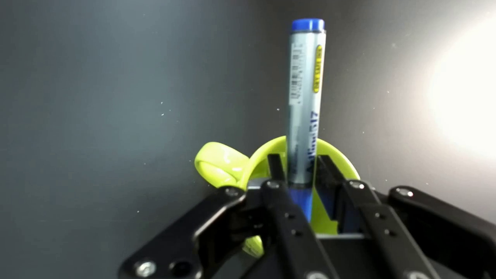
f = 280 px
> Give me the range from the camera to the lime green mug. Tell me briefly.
Somewhere near 0.198 m.
